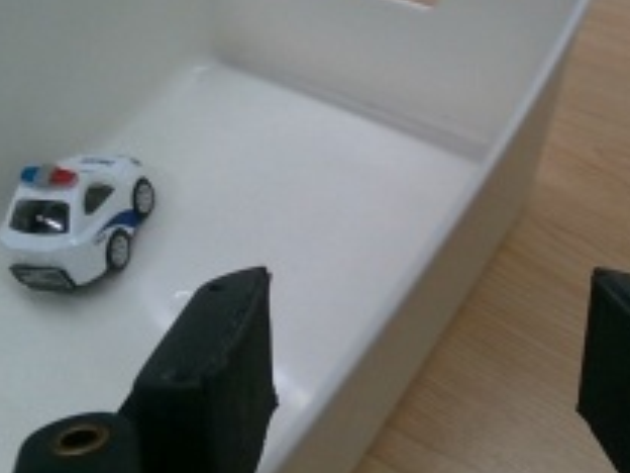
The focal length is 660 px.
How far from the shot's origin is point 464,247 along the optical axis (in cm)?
18.0

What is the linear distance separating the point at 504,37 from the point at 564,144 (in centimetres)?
6.2

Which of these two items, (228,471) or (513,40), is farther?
(513,40)

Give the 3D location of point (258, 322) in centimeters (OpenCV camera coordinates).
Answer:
(-0.8, 1.2, 9.4)

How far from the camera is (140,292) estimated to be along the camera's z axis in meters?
0.257

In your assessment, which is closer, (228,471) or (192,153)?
(228,471)

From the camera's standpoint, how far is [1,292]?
0.876 feet

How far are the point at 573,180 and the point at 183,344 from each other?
0.727 feet

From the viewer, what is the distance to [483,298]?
235 mm

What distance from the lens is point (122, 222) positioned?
260 mm

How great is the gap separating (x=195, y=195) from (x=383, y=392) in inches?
5.59

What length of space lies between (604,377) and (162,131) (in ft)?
0.839

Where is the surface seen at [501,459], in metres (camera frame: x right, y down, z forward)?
(0.058, 0.070, 0.197)

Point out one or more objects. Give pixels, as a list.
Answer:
- white plastic bin (519, 101)

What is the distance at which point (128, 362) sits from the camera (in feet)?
0.782

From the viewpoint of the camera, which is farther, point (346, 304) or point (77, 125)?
point (77, 125)

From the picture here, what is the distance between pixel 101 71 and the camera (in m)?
0.296

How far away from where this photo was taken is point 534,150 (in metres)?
0.216
